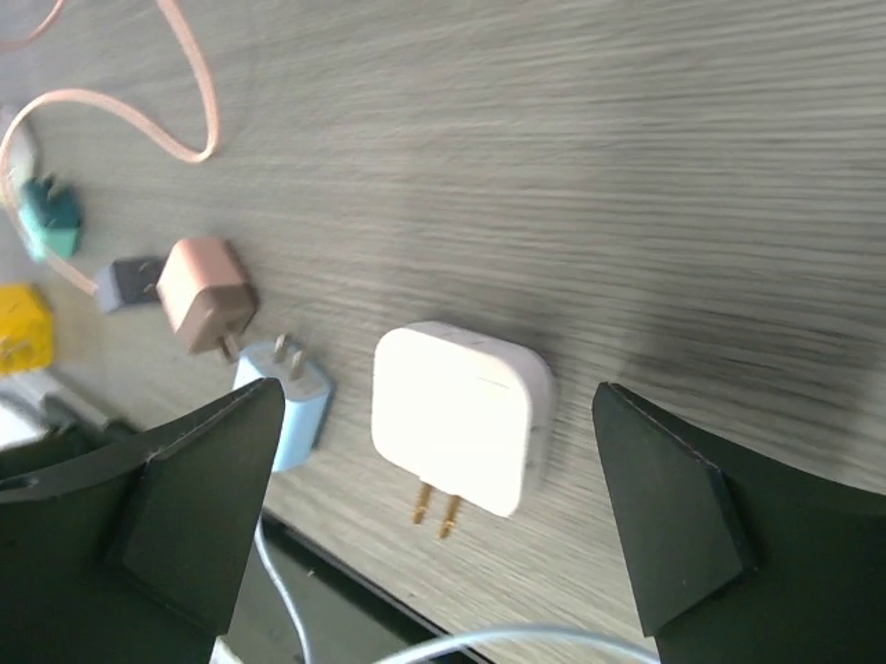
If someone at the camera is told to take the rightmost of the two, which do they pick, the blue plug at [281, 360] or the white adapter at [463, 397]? The white adapter.
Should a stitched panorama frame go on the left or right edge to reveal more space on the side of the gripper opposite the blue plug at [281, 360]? Right.
